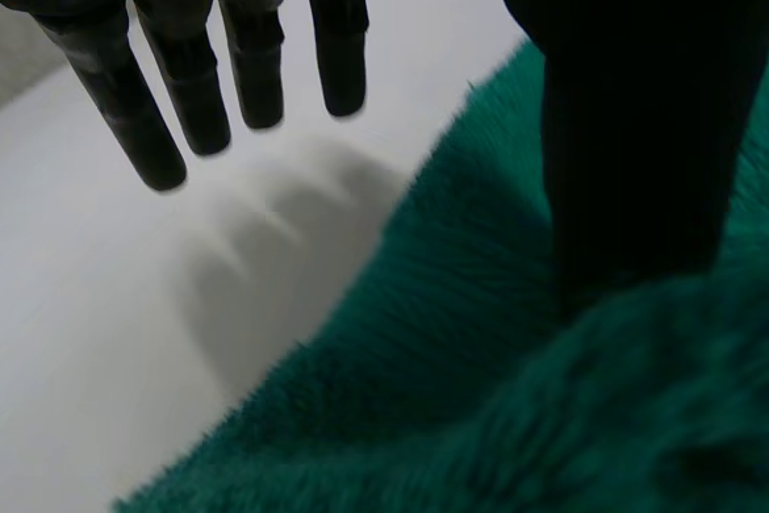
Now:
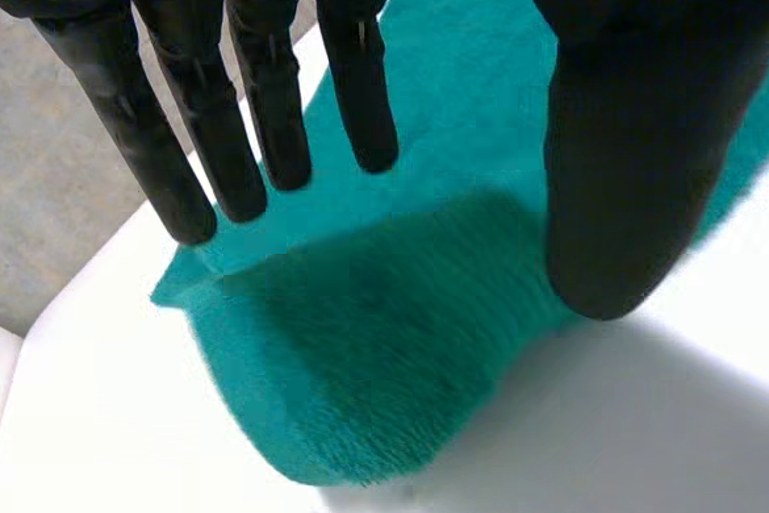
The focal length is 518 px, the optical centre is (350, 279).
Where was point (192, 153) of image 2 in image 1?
[26, 93]
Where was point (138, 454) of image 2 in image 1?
out of view
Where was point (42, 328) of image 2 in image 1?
out of view
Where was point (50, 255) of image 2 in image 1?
out of view
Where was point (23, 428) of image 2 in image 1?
out of view
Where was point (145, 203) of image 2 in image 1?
out of view
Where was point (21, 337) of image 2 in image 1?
out of view
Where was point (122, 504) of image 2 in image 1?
out of view
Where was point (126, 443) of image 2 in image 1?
out of view
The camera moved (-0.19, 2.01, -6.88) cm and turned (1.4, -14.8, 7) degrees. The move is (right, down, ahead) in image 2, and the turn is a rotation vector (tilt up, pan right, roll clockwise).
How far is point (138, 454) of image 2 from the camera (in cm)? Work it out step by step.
Match in image 1: out of view, so can't triangulate
Depth by eye ≈ 29.9 cm
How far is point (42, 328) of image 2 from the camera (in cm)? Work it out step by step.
Match in image 1: out of view, so can't triangulate
Depth by eye ≈ 62.1 cm
